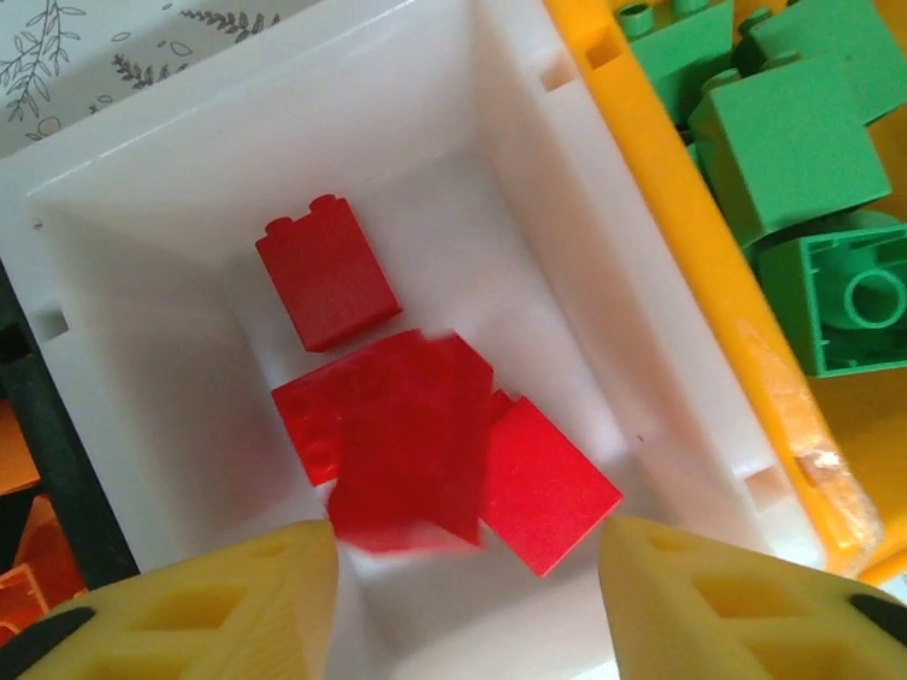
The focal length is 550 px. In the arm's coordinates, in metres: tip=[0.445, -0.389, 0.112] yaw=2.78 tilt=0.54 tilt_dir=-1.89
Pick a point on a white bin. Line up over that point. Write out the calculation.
White bin: at (172, 356)
Going straight down, the gripper lands at: (471, 489)
Offset right in the image ≈ -0.077 m
Offset up in the image ≈ 0.035 m
Image right, in the arm's axes = (cos(yaw), sin(yaw)) = (cos(2.78), sin(2.78)) = (-0.935, 0.354)
Image up, in the arm's axes = (-sin(yaw), cos(yaw)) = (-0.354, -0.935)
Move = offset right × image right + offset up × image up = -0.077 × (-0.935, 0.354) + 0.035 × (-0.354, -0.935) = (0.060, -0.060) m
Target = tip + move = (0.445, -0.389) + (0.060, -0.060) = (0.505, -0.449) m
Distance to move = √(0.060² + (-0.060)²) = 0.085 m
Lined up already (within 0.02 m)? 0.085 ≥ 0.02, so no
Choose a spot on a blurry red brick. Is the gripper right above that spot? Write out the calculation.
Blurry red brick: at (404, 454)
Going straight down, the gripper lands at: (471, 489)
Offset right in the image ≈ -0.018 m
Offset up in the image ≈ 0.008 m
Image right, in the arm's axes = (cos(yaw), sin(yaw)) = (cos(2.78), sin(2.78)) = (-0.935, 0.354)
Image up, in the arm's axes = (-sin(yaw), cos(yaw)) = (-0.354, -0.935)
Move = offset right × image right + offset up × image up = -0.018 × (-0.935, 0.354) + 0.008 × (-0.354, -0.935) = (0.014, -0.014) m
Target = tip + move = (0.445, -0.389) + (0.014, -0.014) = (0.459, -0.403) m
Distance to move = √(0.014² + (-0.014)²) = 0.01980 m
Lined up (within 0.02 m)? 0.01980 < 0.02, so yes
